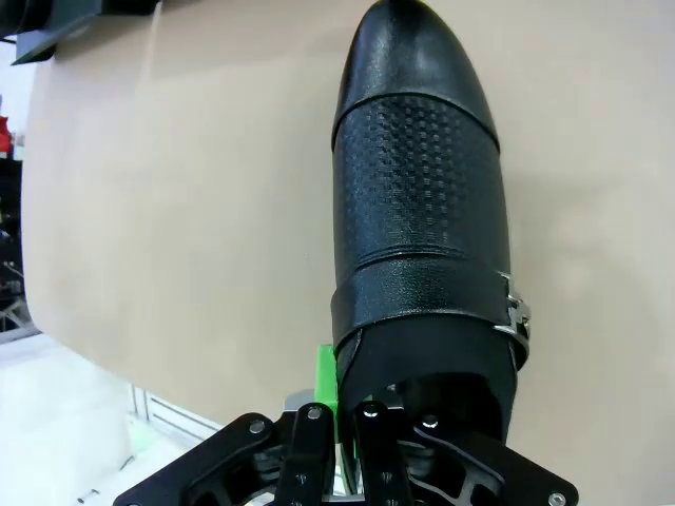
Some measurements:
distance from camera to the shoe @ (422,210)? 12.9 cm.
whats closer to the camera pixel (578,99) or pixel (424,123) Pixel (424,123).
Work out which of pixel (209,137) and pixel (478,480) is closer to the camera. Pixel (478,480).
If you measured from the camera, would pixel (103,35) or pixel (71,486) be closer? Pixel (103,35).
